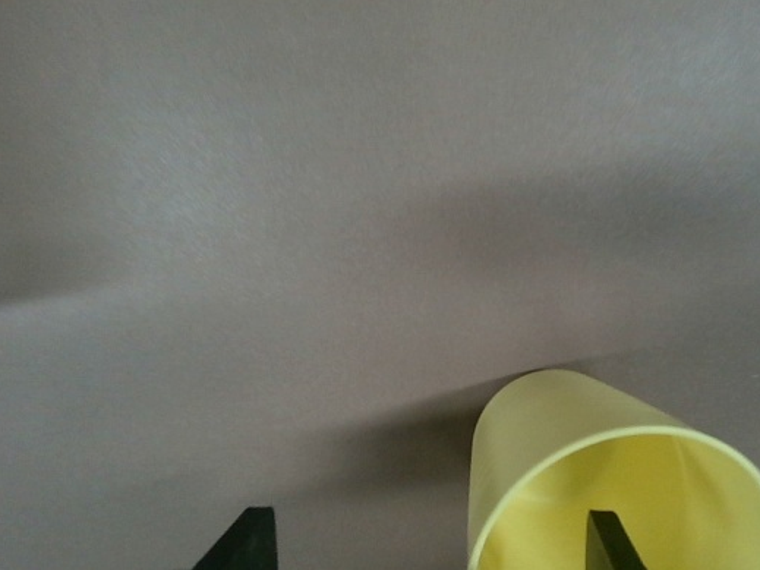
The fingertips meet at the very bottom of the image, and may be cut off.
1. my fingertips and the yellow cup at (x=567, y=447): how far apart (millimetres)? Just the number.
65
